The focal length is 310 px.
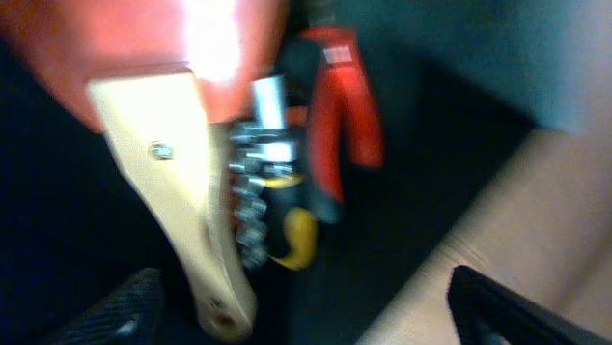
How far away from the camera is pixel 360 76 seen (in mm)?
150

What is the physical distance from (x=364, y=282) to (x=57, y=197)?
139 millimetres

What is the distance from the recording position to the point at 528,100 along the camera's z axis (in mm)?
133

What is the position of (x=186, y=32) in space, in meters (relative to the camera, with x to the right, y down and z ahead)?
(-0.035, -0.041, 0.092)

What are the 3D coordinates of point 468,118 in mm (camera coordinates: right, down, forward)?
(84, -28, 161)

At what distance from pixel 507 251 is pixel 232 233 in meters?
0.371

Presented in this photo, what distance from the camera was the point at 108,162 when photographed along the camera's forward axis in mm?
130

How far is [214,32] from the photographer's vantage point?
9.2cm

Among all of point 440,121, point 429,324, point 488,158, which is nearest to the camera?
point 488,158

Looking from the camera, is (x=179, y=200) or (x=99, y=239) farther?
(x=99, y=239)

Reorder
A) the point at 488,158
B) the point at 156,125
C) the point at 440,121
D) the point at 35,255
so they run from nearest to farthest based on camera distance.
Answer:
1. the point at 156,125
2. the point at 35,255
3. the point at 488,158
4. the point at 440,121

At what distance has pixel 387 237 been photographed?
15.7 cm

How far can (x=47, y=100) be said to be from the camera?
0.369 ft

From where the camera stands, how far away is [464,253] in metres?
0.323

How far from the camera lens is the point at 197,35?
9.2 cm

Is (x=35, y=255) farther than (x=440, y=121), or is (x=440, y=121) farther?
(x=440, y=121)

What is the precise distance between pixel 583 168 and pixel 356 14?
1.324 ft

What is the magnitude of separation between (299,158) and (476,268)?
310mm

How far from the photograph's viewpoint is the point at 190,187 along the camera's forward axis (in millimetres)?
113

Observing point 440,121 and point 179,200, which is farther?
point 440,121

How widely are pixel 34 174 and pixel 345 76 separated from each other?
0.133 metres

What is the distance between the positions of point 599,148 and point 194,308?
1.624ft

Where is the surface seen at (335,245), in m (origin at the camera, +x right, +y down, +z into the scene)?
(0.016, 0.040, 0.172)
